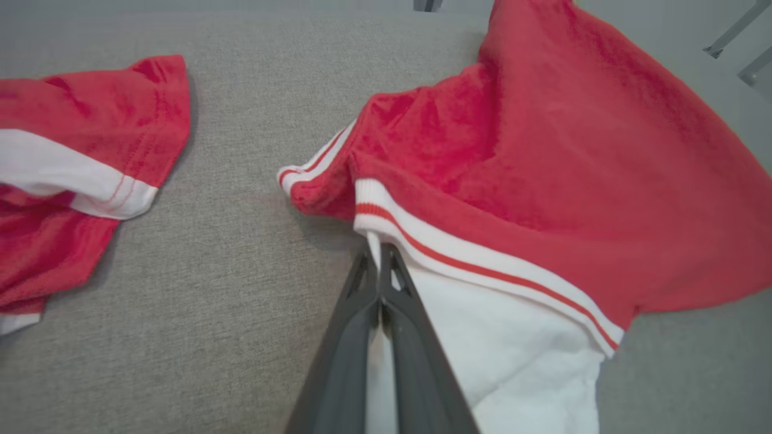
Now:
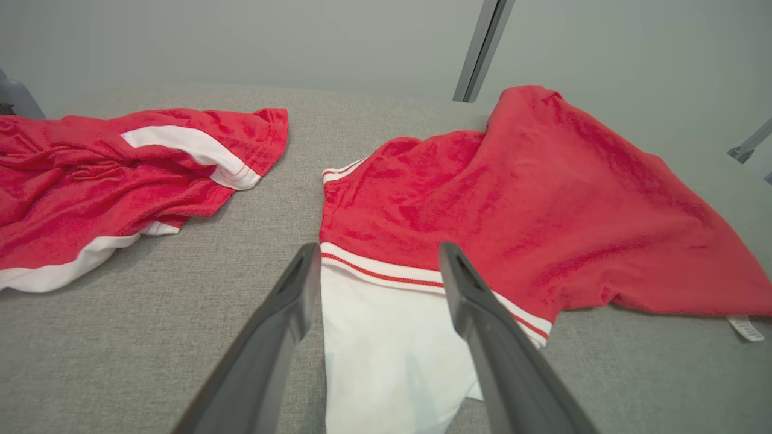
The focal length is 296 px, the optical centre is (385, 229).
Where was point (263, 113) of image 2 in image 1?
[145, 67]
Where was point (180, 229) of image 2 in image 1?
[41, 313]
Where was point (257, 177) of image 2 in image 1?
[151, 190]
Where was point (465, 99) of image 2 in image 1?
[428, 5]
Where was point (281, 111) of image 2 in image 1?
[173, 59]
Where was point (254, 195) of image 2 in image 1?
[153, 224]
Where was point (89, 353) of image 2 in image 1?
out of view
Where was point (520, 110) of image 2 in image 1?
[529, 23]
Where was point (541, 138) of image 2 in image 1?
[559, 67]
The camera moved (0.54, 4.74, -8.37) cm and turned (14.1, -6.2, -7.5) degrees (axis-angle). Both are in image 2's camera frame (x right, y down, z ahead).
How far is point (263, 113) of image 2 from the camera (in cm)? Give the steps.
Same point in image 1: (145, 67)
Lens distortion: too large to triangulate
Estimated depth ≈ 30.5 cm
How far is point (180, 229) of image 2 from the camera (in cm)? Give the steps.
Same point in image 1: (41, 313)
Lens distortion: too large to triangulate
Estimated depth ≈ 20.6 cm
